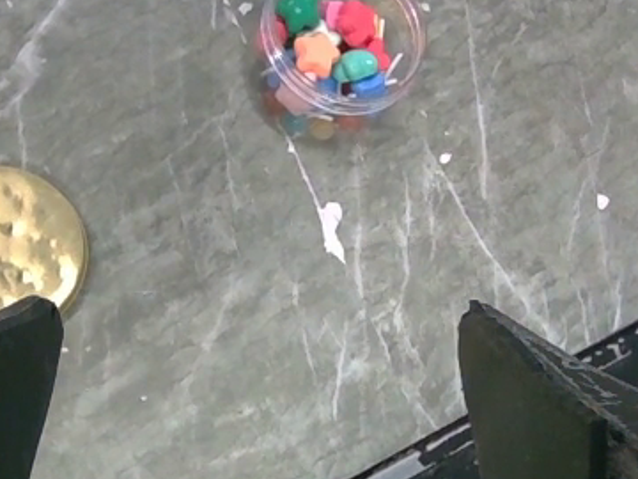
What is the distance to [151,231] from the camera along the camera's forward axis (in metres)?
0.387

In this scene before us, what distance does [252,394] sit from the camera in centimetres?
38.8

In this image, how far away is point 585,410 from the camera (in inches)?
3.61

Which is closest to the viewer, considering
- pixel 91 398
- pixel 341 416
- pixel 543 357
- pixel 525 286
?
pixel 543 357

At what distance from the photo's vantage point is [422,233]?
1.421ft

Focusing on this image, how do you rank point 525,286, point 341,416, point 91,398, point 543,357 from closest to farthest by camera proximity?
point 543,357 < point 91,398 < point 341,416 < point 525,286

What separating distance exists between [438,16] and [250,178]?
0.522 feet

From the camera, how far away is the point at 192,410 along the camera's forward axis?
377 millimetres

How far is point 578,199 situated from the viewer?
1.540ft

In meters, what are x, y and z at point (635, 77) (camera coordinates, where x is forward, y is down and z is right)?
(0.500, -0.105, 0.204)

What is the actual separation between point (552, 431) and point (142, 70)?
345mm

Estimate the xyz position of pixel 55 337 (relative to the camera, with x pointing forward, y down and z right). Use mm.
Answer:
(146, 19, -51)

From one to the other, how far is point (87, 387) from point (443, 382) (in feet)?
0.615

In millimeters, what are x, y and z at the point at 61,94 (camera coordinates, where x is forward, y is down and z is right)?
(385, -74, -132)

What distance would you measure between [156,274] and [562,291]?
23.5 centimetres

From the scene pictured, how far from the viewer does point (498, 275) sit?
0.443m

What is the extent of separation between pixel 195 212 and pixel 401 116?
0.134 meters

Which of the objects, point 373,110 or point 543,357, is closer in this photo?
point 543,357

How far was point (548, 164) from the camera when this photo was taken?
1.534 feet

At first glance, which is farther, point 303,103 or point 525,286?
point 525,286

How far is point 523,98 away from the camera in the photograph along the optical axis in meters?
0.471

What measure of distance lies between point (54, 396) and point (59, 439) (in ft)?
0.065

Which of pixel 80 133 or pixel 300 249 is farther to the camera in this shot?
pixel 300 249
